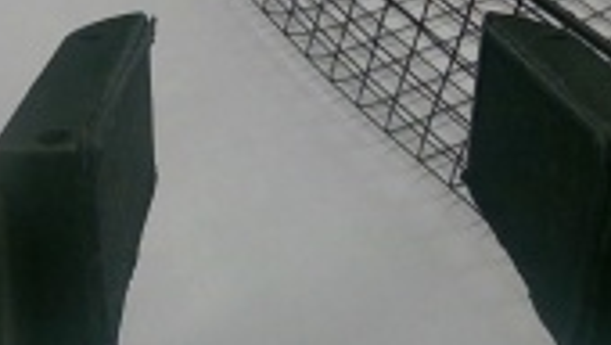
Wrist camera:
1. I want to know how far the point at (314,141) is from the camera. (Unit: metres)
0.241 m.
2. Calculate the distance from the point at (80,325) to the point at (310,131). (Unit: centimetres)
16.4 cm.
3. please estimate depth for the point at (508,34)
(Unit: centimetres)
10.1 cm.
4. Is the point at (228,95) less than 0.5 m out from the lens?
Yes.
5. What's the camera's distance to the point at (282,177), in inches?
9.1 in.
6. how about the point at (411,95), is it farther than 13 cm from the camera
Yes.
